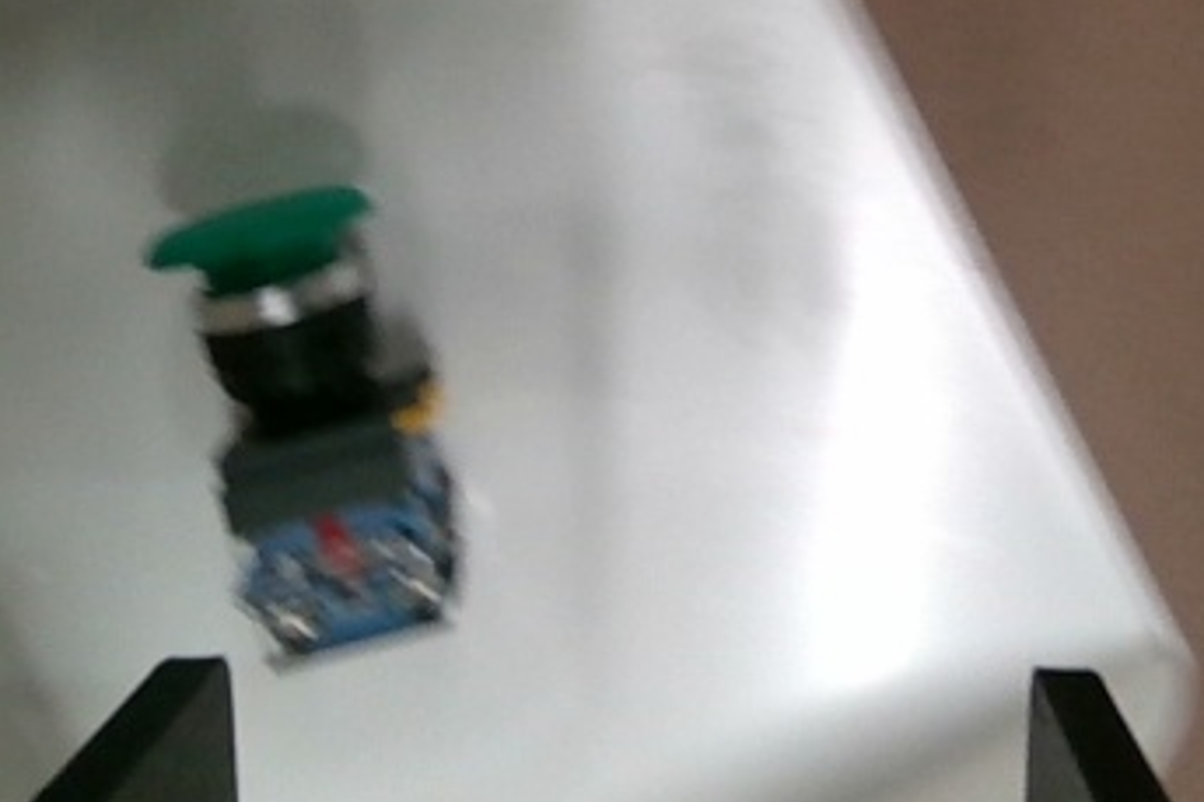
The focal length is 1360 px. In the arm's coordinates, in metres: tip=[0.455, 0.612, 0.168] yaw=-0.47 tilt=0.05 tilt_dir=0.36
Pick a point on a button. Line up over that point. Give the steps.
Button: at (299, 383)
Spot straight below the gripper: (656, 449)
Error right in the picture ≈ -0.068 m
Error up in the picture ≈ 0.021 m
Picture right, in the arm's axes = (cos(yaw), sin(yaw)) = (cos(-0.47), sin(-0.47)) = (0.892, -0.453)
Picture up, in the arm's axes = (-sin(yaw), cos(yaw)) = (0.453, 0.892)
Move = error right · picture right + error up · picture up = -0.068 · (0.892, -0.453) + 0.021 · (0.453, 0.892) = (-0.051, 0.050) m
Goal = tip + move = (0.455, 0.612) + (-0.051, 0.050) = (0.404, 0.662) m
Distance to move = √((-0.051)² + 0.050²) = 0.071 m
Lined up before moving (within 0.02 m)? 0.071 ≥ 0.02, so no
